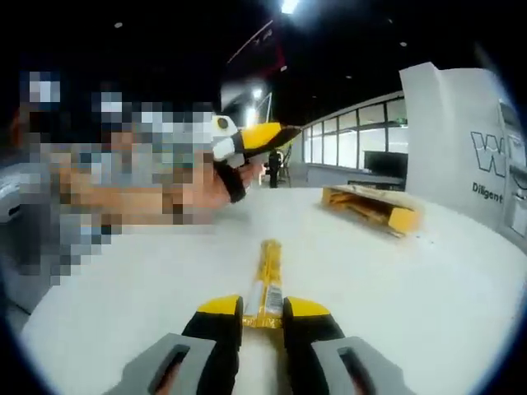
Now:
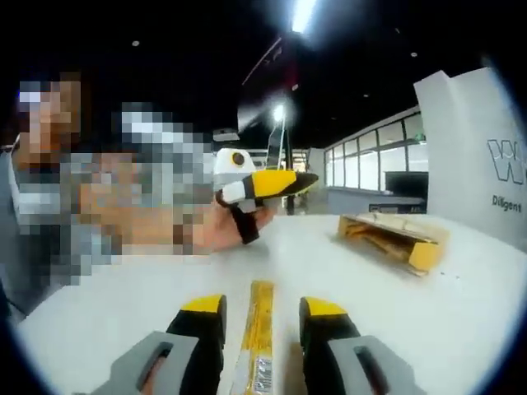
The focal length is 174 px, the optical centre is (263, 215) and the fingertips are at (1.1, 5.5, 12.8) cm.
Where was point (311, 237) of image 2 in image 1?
[297, 205]
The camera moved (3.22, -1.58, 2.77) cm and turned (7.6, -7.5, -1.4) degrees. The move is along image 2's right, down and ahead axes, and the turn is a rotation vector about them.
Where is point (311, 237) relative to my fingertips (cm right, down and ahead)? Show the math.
In image 1: (297, 205)
Lens distortion: too large to triangulate
Estimated depth: about 37.7 cm
Right of the camera: about 10.7 cm
Down from the camera: about 4.8 cm
From the fingertips = (right, down, depth) - fingertips = (10.7, 4.8, 37.7) - (1.1, 5.5, 12.8) = (9.6, -0.7, 24.9) cm
Is that point where the fingertips would close? no
